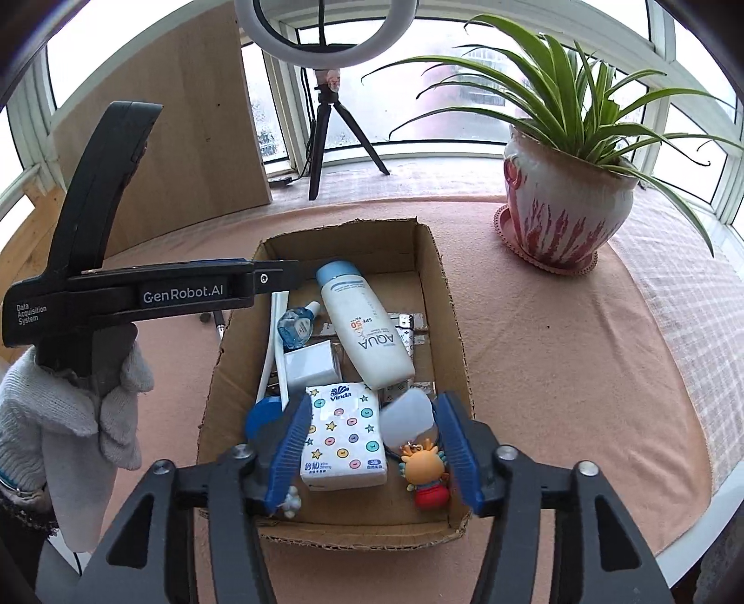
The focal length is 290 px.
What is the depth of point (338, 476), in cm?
15.7
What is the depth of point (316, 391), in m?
0.203
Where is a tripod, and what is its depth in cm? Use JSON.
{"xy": [329, 101], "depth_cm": 34.5}
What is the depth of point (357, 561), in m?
0.152
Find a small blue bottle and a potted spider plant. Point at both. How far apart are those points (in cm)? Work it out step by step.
Small blue bottle: pixel (295, 324), depth ≈ 23.3 cm
Potted spider plant: pixel (572, 181), depth ≈ 18.9 cm
Offset across the image ≈ 27.5 cm
Depth offset = 23.3 - 18.9 = 4.4 cm
Total distance = √(offset across the image² + depth offset²) = √(27.5² + 4.4²) = 27.8 cm
